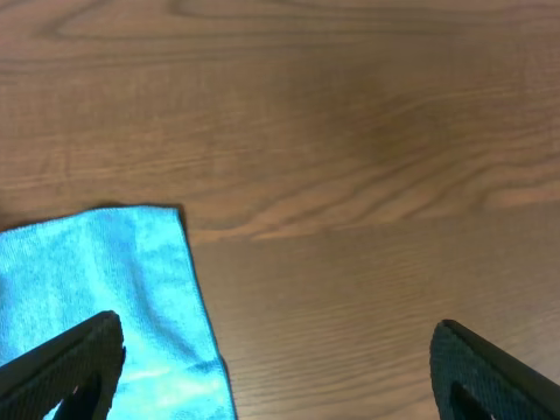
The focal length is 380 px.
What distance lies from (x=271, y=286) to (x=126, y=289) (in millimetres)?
129

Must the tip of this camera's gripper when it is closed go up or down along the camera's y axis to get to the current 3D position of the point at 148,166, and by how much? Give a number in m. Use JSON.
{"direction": "up", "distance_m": 0.077}

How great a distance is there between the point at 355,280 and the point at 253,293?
93 mm

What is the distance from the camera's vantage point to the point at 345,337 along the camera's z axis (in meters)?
0.337

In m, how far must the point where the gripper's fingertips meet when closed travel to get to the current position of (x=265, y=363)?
0.257

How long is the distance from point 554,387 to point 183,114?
364 mm

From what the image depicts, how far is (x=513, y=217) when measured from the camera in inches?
14.30

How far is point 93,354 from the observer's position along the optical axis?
0.081 metres

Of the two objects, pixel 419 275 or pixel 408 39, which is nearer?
pixel 419 275

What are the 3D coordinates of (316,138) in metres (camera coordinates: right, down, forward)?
(0.036, -0.071, 0.373)

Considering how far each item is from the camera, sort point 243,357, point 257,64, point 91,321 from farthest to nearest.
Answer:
point 257,64
point 243,357
point 91,321

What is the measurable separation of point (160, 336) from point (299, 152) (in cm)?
21.1

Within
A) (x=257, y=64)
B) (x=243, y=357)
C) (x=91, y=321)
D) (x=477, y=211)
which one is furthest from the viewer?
(x=257, y=64)

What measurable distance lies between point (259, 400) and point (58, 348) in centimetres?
28.9

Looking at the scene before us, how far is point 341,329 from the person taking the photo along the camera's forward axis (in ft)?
1.111

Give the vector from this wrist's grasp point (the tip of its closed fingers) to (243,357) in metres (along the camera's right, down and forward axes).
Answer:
(-0.031, 0.095, 0.237)

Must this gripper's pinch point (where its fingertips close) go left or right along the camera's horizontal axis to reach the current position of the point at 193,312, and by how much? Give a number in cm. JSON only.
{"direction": "left", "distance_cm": 7.6}

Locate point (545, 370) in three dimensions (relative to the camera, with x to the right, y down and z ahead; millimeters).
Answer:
(236, 143, 337)

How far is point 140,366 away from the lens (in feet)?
1.059

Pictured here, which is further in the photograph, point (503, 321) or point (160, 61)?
point (160, 61)

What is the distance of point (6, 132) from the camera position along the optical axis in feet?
1.200

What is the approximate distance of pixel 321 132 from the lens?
1.228 ft

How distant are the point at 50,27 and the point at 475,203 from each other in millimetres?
468

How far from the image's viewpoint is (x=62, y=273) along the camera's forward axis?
0.338 m

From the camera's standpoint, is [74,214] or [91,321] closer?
[91,321]

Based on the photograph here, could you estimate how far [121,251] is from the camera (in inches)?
13.48

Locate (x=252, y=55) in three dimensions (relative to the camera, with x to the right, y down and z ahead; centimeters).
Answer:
(-2.8, -16.0, 39.0)
